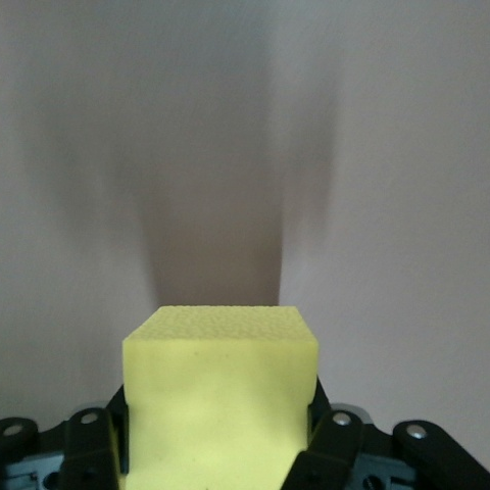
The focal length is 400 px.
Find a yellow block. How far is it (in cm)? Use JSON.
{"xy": [221, 377], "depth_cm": 12.0}
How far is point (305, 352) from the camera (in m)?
0.120
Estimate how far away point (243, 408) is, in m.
0.121
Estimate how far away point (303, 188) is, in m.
0.196
